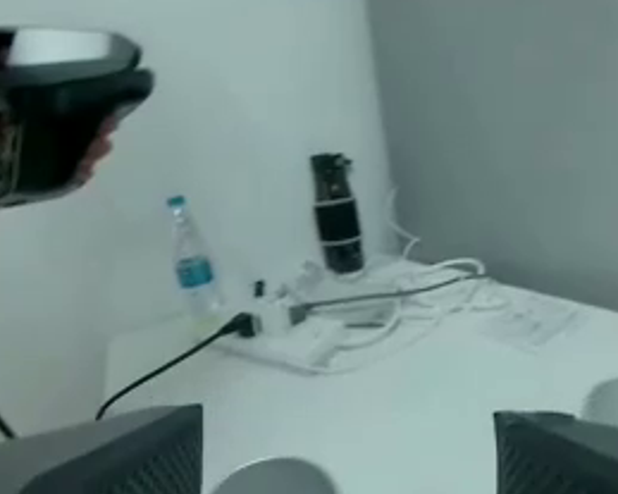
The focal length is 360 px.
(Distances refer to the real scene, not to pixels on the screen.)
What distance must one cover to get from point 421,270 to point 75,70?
0.629 metres

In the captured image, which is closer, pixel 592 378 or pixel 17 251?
pixel 592 378

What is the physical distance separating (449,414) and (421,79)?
1.955ft

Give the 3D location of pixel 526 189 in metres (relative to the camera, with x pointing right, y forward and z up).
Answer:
(0.366, 0.542, 0.097)

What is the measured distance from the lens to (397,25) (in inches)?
25.27

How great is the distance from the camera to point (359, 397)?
0.374m

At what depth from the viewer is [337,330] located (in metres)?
0.474

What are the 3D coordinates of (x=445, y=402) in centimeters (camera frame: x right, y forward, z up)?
(13.7, 33.6, -16.0)

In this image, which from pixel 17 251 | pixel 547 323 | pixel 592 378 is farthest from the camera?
pixel 17 251

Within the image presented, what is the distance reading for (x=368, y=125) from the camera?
0.818m

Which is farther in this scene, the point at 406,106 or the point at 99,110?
the point at 406,106

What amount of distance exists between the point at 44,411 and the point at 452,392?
30.10 inches

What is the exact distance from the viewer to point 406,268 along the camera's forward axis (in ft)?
2.404

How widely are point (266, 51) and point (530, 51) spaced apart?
0.508m

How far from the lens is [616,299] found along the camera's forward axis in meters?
0.455

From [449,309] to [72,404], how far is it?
0.738 m

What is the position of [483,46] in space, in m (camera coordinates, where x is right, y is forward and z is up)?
(0.291, 0.523, 0.344)

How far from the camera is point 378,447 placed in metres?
0.300

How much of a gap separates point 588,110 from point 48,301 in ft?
3.155

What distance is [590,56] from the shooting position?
1.294 feet

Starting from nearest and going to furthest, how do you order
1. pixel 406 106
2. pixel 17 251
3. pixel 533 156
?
pixel 533 156 → pixel 17 251 → pixel 406 106

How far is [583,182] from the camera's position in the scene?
1.512ft
